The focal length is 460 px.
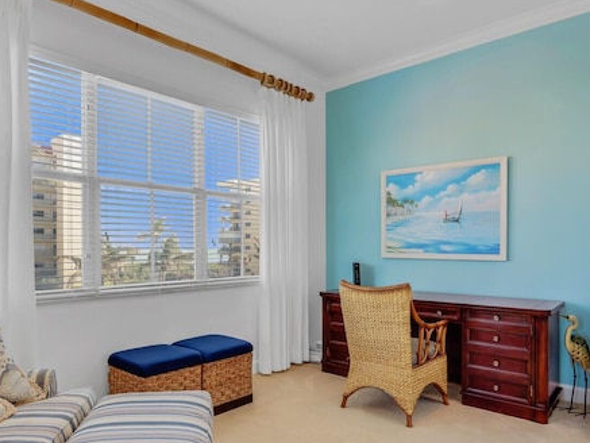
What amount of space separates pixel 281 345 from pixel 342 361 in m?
0.54

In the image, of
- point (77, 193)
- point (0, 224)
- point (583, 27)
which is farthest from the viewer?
point (583, 27)

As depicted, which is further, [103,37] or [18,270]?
[103,37]

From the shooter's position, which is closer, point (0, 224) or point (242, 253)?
point (0, 224)

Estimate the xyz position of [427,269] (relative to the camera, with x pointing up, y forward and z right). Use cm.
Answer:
(-42, 415, 114)

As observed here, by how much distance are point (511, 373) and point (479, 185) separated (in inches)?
57.0

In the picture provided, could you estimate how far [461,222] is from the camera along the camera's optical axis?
12.9 feet

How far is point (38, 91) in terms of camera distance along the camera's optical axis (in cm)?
261

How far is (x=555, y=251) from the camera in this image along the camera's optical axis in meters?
3.55

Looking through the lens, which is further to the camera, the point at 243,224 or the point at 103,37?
the point at 243,224

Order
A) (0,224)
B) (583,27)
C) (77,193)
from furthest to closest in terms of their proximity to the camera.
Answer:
(583,27)
(77,193)
(0,224)

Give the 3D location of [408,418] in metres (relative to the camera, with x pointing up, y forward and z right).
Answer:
(-1.21, 2.94, 0.69)

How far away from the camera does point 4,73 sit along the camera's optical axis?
229 centimetres

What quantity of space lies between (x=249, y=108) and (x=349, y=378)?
2354 millimetres

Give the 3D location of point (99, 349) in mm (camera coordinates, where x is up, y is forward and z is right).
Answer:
(-822, 2880, -1263)

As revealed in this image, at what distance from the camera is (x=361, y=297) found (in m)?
3.06

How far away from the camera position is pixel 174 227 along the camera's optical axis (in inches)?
136

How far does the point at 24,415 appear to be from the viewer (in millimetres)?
1731

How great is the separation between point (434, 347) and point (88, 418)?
92.5 inches

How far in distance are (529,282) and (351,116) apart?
216 cm

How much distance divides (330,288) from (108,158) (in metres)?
2.68

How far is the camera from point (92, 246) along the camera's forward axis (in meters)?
2.91

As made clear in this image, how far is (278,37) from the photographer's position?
3.87m
